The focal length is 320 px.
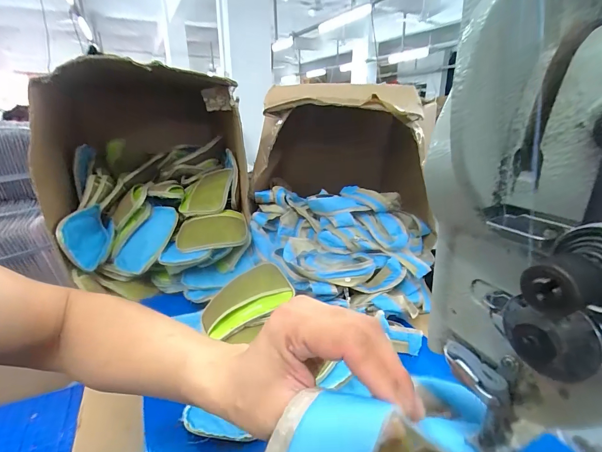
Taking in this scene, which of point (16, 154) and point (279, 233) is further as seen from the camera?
point (16, 154)

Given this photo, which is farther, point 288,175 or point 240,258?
point 288,175

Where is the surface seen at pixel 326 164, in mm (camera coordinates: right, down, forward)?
(113, -272, 1427)

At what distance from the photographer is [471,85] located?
0.326 feet

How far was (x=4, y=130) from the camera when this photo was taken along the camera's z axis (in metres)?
1.03

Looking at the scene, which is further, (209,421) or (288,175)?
(288,175)

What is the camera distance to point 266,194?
2.939 feet

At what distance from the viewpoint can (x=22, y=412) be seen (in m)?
0.90

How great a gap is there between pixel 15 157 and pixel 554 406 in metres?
1.39

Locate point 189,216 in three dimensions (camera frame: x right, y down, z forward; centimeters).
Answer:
(-30.4, -2.5, 89.2)

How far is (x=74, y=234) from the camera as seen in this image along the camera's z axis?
0.80m

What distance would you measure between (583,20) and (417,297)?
764 millimetres

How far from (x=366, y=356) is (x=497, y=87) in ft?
0.45

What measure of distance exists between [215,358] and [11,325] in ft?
0.62

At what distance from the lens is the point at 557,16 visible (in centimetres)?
10.3

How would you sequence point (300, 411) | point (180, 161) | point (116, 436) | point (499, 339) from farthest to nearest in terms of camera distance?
point (180, 161) > point (116, 436) > point (300, 411) > point (499, 339)

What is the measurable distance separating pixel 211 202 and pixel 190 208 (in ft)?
0.21

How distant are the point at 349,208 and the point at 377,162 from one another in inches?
24.26

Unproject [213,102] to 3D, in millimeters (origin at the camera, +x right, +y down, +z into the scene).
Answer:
(-229, -323, 854)

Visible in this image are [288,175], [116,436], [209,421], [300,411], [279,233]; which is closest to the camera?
[300,411]

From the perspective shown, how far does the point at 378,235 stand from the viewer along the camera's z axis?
83.4 centimetres

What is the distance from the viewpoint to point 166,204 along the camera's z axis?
0.90 metres

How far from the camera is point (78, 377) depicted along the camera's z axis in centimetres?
30.9
